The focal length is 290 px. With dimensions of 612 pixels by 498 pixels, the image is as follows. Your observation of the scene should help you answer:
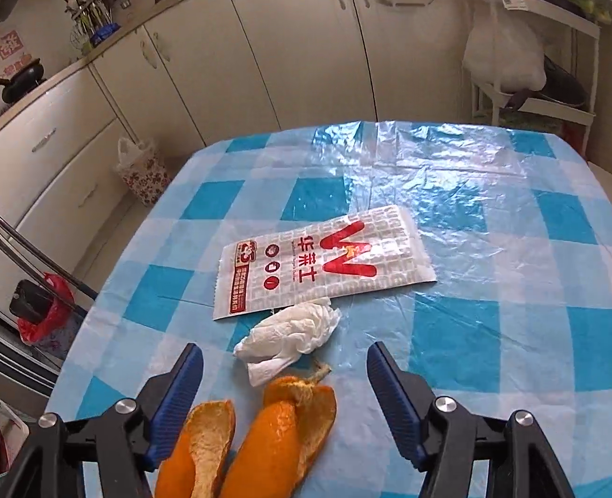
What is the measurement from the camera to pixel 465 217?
0.187m

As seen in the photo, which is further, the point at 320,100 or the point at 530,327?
the point at 320,100

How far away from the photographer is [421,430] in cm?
6.5

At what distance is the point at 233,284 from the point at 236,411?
3.44 inches

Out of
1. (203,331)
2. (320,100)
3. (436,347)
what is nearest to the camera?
(436,347)

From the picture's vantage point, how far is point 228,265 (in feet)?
0.687

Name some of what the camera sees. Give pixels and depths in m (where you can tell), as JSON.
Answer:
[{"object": "blue checked table", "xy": [519, 289], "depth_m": 0.142}, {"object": "bag", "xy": [515, 63]}, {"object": "crumpled white tissue", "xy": [289, 337], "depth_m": 0.145}]

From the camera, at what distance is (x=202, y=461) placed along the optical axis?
10.6cm

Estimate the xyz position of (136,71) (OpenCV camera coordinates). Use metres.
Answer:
(-0.665, -0.749, 0.867)

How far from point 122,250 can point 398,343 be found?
1.169 meters

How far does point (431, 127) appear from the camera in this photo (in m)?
0.266

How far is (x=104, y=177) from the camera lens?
101.5 centimetres

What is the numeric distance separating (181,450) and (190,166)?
31.7 cm

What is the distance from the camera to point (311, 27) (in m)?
0.703

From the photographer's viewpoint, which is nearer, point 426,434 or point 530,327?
point 426,434

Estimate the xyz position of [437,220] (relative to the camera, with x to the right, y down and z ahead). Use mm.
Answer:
(93, -21, 191)

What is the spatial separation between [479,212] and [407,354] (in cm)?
12.1

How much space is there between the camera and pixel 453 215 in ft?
0.625
